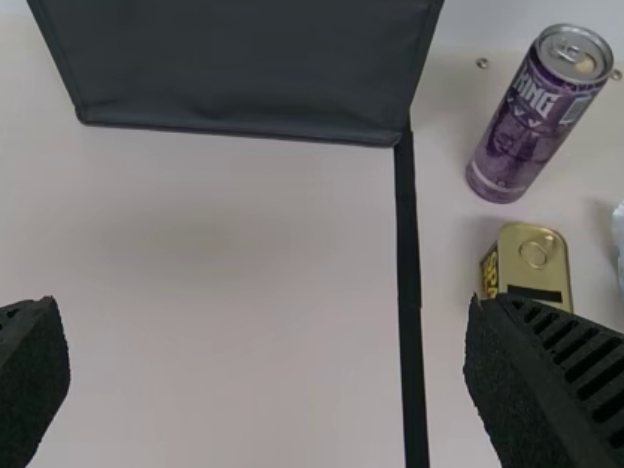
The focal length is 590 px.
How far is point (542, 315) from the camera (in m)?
0.10
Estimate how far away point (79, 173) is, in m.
0.50
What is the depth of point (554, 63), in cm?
39.3
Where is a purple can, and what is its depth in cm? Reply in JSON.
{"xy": [565, 70], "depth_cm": 39.2}
